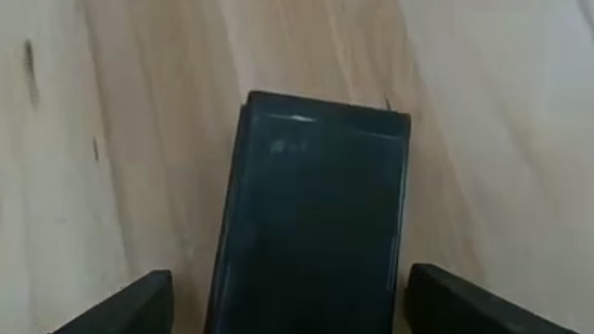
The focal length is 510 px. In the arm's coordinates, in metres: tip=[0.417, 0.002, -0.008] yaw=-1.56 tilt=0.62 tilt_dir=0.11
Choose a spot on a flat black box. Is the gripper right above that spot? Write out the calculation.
Flat black box: pixel (306, 257)
Where the gripper would land: (297, 287)
Gap right in the image ≈ 0.001 m
Gap up in the image ≈ 0.004 m
Image right, in the arm's axes = (cos(yaw), sin(yaw)) = (cos(-1.56), sin(-1.56)) = (0.011, -1.000)
Image up, in the arm's axes = (-sin(yaw), cos(yaw)) = (1.000, 0.011)
Move = gap right · image right + gap up · image up = 0.001 · (0.011, -1.000) + 0.004 · (1.000, 0.011) = (0.004, -0.001) m
Goal = tip + move = (0.417, 0.002) + (0.004, -0.001) = (0.421, 0.001) m
Distance to move = √(0.004² + (-0.001)²) = 0.004 m
Lined up (within 0.02 m)? 0.004 < 0.02, so yes
